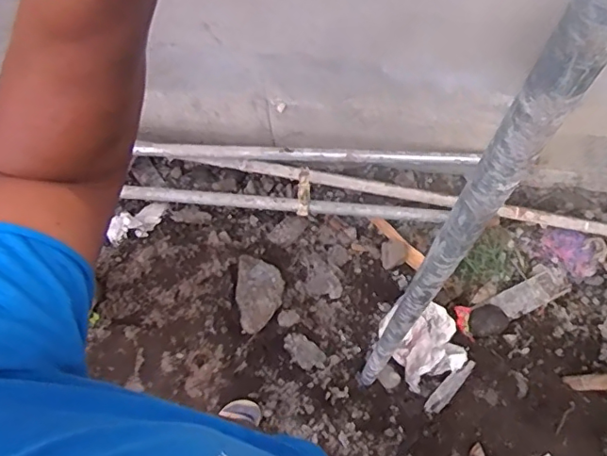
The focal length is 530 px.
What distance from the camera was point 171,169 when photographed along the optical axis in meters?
2.045

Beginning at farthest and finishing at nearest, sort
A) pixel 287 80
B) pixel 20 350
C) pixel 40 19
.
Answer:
pixel 287 80 → pixel 20 350 → pixel 40 19

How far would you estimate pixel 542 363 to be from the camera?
5.909ft

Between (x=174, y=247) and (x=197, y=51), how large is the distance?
0.630 meters

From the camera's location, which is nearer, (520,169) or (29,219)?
(29,219)

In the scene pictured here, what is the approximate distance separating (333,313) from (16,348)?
1.521m

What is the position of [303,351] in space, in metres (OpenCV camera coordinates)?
(0.001, 0.380, 1.614)

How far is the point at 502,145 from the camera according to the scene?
51.8cm

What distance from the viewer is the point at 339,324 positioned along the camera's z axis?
1.744 m

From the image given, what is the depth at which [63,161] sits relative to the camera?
32.6 centimetres

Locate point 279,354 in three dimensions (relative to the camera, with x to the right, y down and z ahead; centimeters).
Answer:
(-7.3, 38.3, 159.2)

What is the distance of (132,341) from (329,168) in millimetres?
986

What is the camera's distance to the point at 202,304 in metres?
1.621

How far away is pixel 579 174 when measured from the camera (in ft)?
6.644

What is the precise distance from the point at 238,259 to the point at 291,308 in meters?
0.244

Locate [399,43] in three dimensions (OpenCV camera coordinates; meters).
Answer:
(0.282, -0.544, 1.556)

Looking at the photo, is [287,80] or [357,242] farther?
[357,242]

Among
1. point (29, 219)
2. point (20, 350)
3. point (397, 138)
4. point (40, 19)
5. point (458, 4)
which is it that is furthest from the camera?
point (397, 138)

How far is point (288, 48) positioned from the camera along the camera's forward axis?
1586 mm

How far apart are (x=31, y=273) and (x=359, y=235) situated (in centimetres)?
181.4

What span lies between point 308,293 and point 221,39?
0.852 meters

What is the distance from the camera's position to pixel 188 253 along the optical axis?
1.744 m

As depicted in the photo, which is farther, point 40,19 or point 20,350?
point 20,350
